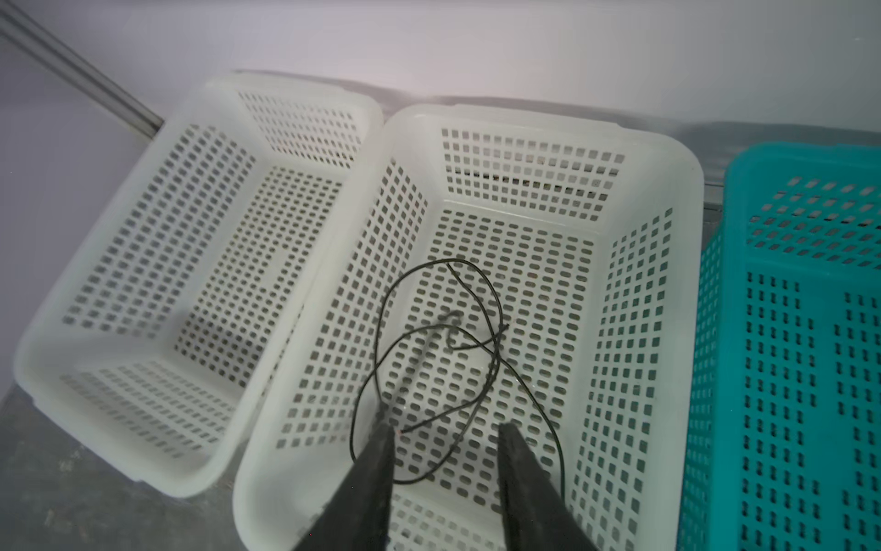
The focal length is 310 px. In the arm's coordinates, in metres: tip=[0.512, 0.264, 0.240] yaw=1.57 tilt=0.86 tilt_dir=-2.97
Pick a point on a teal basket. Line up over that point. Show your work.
Teal basket: at (781, 488)
Where the gripper would land: (487, 411)
Gap right in the picture ≈ 0.223 m
Gap up in the picture ≈ -0.054 m
Picture right, in the arm's axes = (cos(yaw), sin(yaw)) = (cos(1.57), sin(1.57)) = (0.001, 1.000)
Picture up, in the arm's axes = (-sin(yaw), cos(yaw)) = (-1.000, 0.001)
Move = gap right × picture right + gap up × picture up = 0.223 × (0.001, 1.000) + (-0.054) × (-1.000, 0.001) = (0.054, 0.223) m
Target = tip + move = (0.512, 0.264) + (0.054, 0.223) = (0.566, 0.487) m
Distance to move = √(0.054² + 0.223²) = 0.229 m
Lined up to begin with (within 0.02 m)? 0.229 ≥ 0.02, so no
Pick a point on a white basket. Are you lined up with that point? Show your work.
White basket: at (151, 345)
Where the gripper would land: (487, 411)
Gap right in the picture ≈ -0.391 m
Gap up in the picture ≈ 0.068 m
Picture right, in the arm's axes = (cos(yaw), sin(yaw)) = (cos(1.57), sin(1.57)) = (0.001, 1.000)
Picture up, in the arm's axes = (-sin(yaw), cos(yaw)) = (-1.000, 0.001)
Move = gap right × picture right + gap up × picture up = -0.391 × (0.001, 1.000) + 0.068 × (-1.000, 0.001) = (-0.068, -0.391) m
Target = tip + move = (0.512, 0.264) + (-0.068, -0.391) = (0.444, -0.127) m
Distance to move = √((-0.068)² + (-0.391)²) = 0.397 m
Lined up (within 0.02 m)? 0.397 ≥ 0.02, so no
